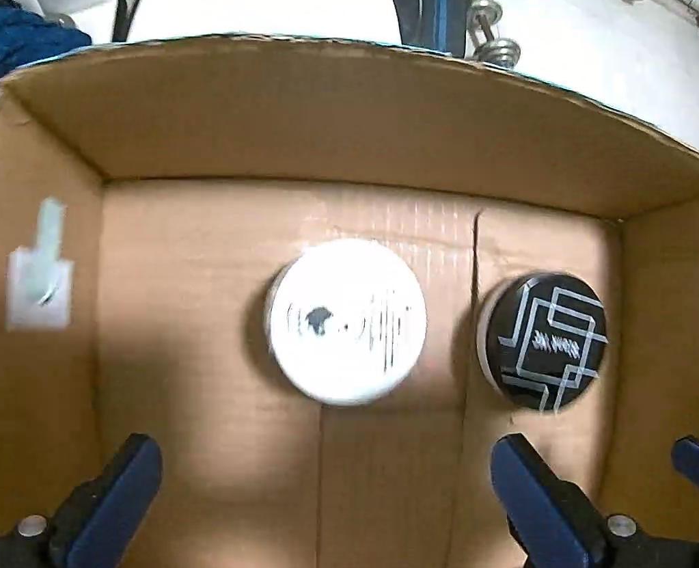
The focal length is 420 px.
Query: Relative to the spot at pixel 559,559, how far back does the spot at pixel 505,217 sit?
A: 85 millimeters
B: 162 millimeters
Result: B: 162 millimeters
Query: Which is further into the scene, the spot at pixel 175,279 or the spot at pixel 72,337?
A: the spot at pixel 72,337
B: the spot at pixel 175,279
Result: B: the spot at pixel 175,279
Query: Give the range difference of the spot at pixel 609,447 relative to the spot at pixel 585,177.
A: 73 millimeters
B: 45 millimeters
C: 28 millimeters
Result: B: 45 millimeters
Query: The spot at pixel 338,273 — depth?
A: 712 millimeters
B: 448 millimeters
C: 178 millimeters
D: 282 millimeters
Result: C: 178 millimeters
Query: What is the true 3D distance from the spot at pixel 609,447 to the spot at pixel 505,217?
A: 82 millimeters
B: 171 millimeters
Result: B: 171 millimeters
